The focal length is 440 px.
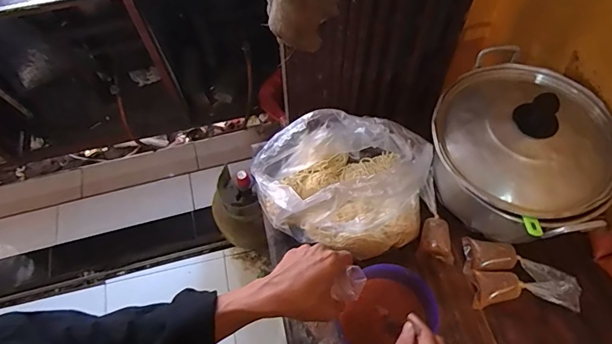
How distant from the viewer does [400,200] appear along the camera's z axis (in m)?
0.63

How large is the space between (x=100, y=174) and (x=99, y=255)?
0.49 m

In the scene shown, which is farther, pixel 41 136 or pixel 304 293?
pixel 41 136

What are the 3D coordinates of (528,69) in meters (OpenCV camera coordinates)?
(0.345, -0.158, 0.672)

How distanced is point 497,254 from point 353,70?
0.44 metres

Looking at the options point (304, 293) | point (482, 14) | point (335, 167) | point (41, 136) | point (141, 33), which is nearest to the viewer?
point (304, 293)

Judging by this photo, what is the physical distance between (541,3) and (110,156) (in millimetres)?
1914

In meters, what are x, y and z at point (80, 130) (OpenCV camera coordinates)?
(-0.976, -0.178, 1.904)

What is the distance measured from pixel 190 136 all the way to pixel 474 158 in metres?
1.75

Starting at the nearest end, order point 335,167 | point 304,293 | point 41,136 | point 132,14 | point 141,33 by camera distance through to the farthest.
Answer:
point 304,293 → point 335,167 → point 132,14 → point 141,33 → point 41,136

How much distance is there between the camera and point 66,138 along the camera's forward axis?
1.90 metres

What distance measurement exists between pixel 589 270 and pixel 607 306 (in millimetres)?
55

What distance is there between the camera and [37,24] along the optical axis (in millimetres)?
1750

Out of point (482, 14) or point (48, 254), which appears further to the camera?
point (48, 254)

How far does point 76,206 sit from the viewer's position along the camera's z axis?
1.65 metres

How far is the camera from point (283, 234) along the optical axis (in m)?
0.69

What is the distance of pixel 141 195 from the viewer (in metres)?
1.68

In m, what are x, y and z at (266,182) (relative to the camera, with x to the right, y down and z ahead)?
(-0.060, 0.017, 0.669)

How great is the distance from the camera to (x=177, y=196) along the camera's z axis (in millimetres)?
1684

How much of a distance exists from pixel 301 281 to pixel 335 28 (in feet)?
1.58

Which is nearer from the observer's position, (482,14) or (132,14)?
(482,14)

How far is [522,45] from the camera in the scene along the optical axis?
799 millimetres

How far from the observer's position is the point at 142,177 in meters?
1.94
